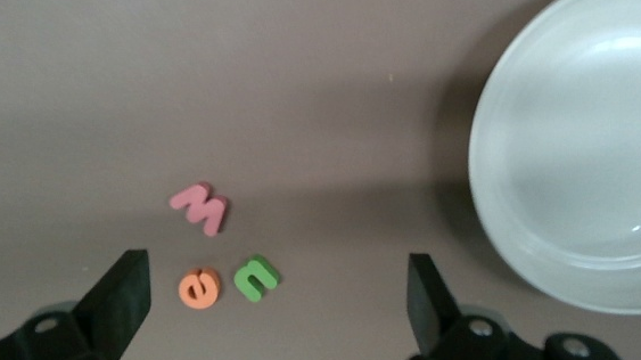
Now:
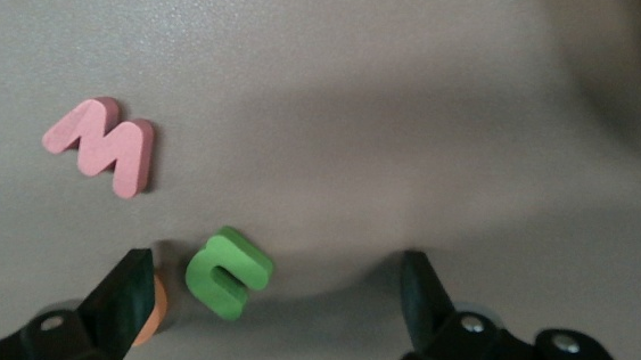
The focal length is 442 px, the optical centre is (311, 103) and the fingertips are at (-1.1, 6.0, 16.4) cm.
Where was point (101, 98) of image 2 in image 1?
[203, 184]
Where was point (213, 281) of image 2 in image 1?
[248, 282]
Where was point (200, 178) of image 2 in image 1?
[249, 229]
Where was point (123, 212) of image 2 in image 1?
[205, 242]
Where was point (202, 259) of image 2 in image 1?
[244, 271]
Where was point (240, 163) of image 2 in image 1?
[271, 224]
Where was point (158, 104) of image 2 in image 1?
[232, 190]
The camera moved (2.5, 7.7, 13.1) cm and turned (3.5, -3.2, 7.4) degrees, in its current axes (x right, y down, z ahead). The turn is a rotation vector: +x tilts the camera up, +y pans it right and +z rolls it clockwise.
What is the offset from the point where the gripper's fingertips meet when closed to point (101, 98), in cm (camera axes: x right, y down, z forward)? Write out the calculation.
Same point in image 1: (203, 184)
Lens distortion: small
With the camera's turn undone = (203, 184) rotated by (-3.5, 3.2, -7.4) degrees = (240, 223)
Parallax in x = 240 - 101 = 139 px
Pixels from centre = 240 - 311 = -71 px
Depth = (focal length × move right - pixels from centre × move ahead) / parallax = (442 × 2.5 - (-71) × 13.1) / 139 = (1105 - (-930.1)) / 139 = 2035.1 / 139 = 14.6 cm
Right of the camera = (x - centre x) × depth / focal length = (101 - 311) × 14.6 / 442 = -6.9 cm
Down from the camera = (y - centre y) × depth / focal length = (98 - 103) × 14.6 / 442 = -0.2 cm
From the fingertips = (right, down, depth) - fingertips = (-6.9, -0.2, 14.6) - (-1.1, 6.0, 16.4) = (-5.8, -6.2, -1.8) cm
Between the fingers? no
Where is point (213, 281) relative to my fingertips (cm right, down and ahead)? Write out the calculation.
Same point in image 1: (248, 282)
Lens distortion: small
With the camera's turn undone = (248, 282) rotated by (-3.5, 3.2, -7.4) degrees = (297, 318)
Parallax in x = 297 - 213 = 84 px
Pixels from centre = 297 - 311 = -14 px
Depth = (focal length × move right - pixels from centre × move ahead) / parallax = (442 × 2.5 - (-14) × 13.1) / 84 = (1105 - (-183.4)) / 84 = 1288.4 / 84 = 15.3 cm
Right of the camera = (x - centre x) × depth / focal length = (213 - 311) × 15.3 / 442 = -3.4 cm
Down from the camera = (y - centre y) × depth / focal length = (281 - 103) × 15.3 / 442 = 6.2 cm
From the fingertips = (right, down, depth) - fingertips = (-3.4, 6.2, 15.3) - (-1.1, 6.0, 16.4) = (-2.3, 0.2, -1.1) cm
Between the fingers? maybe
